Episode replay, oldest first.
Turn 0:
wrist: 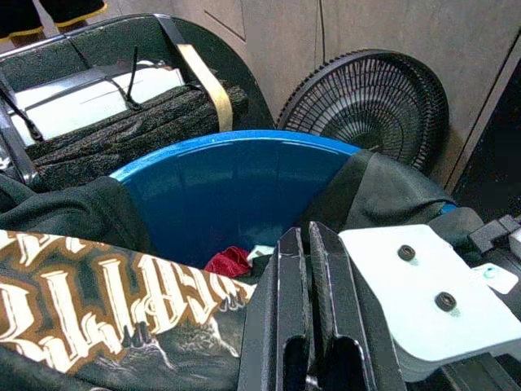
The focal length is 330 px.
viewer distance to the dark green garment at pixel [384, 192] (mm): 255
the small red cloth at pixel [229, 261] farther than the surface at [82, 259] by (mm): 167
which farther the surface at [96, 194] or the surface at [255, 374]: surface at [96, 194]
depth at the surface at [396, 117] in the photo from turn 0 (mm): 586
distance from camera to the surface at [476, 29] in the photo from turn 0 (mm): 506
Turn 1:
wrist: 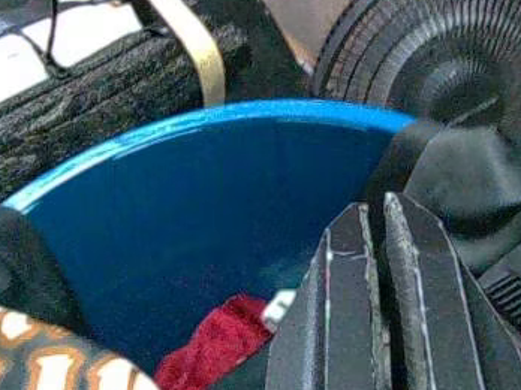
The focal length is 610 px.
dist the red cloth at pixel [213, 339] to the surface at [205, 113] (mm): 143
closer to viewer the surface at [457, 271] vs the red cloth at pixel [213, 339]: surface at [457, 271]
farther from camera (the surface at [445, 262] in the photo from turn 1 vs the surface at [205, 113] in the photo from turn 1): surface at [205, 113] in the photo from turn 1
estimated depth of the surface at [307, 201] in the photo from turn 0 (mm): 325
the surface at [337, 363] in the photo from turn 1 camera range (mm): 73
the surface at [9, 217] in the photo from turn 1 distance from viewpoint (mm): 291
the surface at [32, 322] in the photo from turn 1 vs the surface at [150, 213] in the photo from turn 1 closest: surface at [32, 322] in the photo from turn 1
